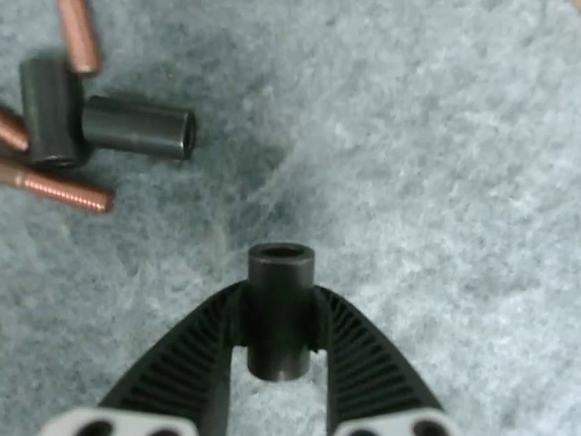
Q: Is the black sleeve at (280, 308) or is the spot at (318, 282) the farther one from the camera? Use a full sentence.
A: From the camera's viewpoint, the farther of the black sleeve at (280, 308) and the spot at (318, 282) is the spot at (318, 282).
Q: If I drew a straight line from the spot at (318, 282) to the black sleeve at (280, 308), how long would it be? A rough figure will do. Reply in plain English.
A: Straight-line distance, the spot at (318, 282) to the black sleeve at (280, 308): 4 centimeters.
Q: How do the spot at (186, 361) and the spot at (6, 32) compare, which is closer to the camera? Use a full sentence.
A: From the camera's viewpoint, the closer of the spot at (186, 361) and the spot at (6, 32) is the spot at (186, 361).
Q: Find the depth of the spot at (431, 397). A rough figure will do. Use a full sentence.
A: Looking through the camera, the spot at (431, 397) is about 8 centimeters away.
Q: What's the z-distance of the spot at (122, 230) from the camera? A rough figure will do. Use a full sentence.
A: The spot at (122, 230) has a depth from the camera of 15 centimeters.
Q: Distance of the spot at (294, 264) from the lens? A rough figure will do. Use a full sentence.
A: Relative to the camera, the spot at (294, 264) sits at a depth of 11 centimeters.
